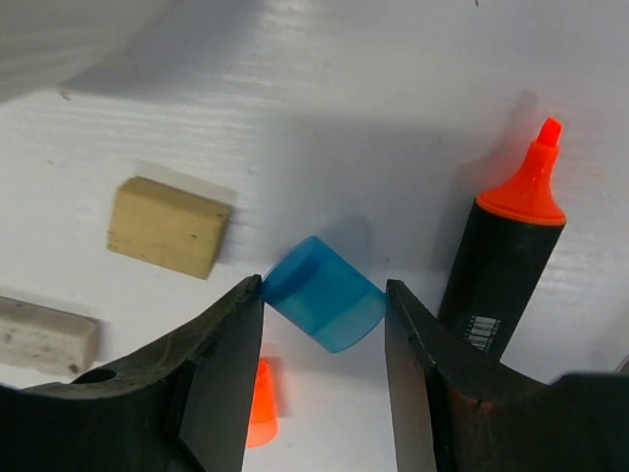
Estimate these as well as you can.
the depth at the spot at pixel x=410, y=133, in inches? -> 5.5 inches
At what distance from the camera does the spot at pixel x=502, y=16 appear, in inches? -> 4.9 inches
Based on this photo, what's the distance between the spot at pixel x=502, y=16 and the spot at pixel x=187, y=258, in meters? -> 0.114 meters
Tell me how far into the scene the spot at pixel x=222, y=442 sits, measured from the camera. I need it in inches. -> 3.9 inches
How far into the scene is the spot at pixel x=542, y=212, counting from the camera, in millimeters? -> 134 millimeters
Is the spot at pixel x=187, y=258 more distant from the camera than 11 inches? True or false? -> False
